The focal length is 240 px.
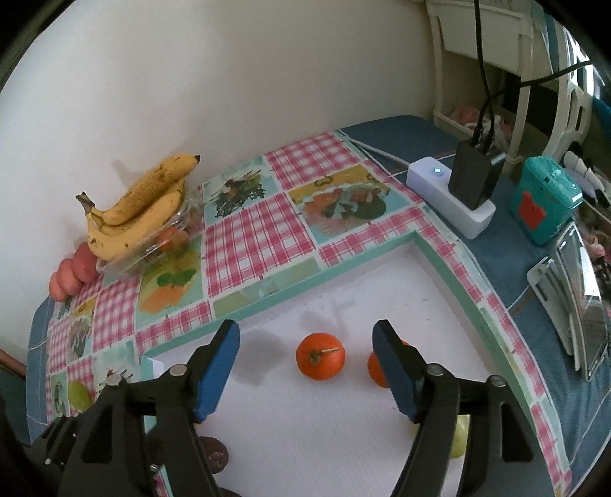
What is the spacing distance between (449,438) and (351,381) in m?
0.133

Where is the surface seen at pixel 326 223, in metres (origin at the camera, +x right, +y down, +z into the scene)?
(0.023, -0.042, 0.247)

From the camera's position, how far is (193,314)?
0.734 ft

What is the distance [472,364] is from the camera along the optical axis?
142mm

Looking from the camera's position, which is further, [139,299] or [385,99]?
[385,99]

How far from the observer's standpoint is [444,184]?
0.221 metres

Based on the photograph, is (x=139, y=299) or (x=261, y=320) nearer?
(x=261, y=320)

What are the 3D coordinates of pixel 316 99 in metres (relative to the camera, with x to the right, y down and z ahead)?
(0.020, -0.281, 0.333)

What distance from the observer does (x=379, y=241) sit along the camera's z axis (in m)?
0.220

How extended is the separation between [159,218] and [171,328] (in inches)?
5.43

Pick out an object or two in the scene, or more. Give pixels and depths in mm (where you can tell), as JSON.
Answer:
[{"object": "propped phone", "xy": [580, 306]}, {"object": "white power strip", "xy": [446, 198], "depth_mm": 214}, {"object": "stemmed tangerine", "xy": [320, 355], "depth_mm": 151}, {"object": "teal box", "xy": [542, 198]}]

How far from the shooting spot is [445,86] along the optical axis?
0.313 metres

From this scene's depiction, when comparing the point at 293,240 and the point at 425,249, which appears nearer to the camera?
the point at 425,249

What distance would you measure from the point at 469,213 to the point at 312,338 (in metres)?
0.198

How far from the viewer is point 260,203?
1.012 ft

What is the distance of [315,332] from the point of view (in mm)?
191

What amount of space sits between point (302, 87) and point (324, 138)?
100mm

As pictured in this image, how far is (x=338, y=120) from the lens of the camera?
0.372 meters
